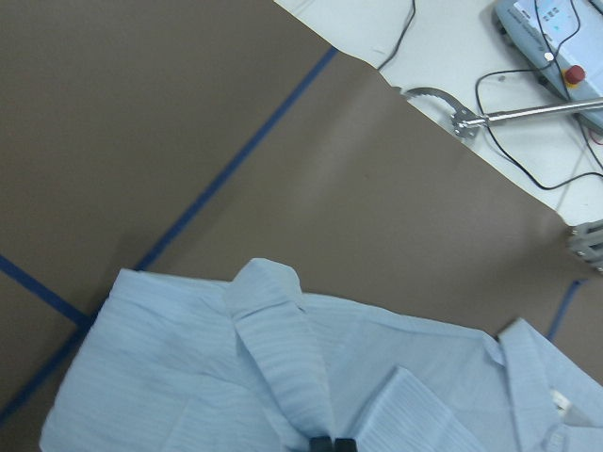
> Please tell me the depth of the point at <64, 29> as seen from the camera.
The depth is 0.43 m.
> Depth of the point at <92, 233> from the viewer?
Somewhere near 0.40 m.
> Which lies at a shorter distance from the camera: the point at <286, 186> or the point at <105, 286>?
the point at <105, 286>
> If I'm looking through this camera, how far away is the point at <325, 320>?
Approximately 0.42 m.
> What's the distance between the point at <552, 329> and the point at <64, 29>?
About 0.62 m apart.
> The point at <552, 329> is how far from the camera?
I'd say 0.51 m.
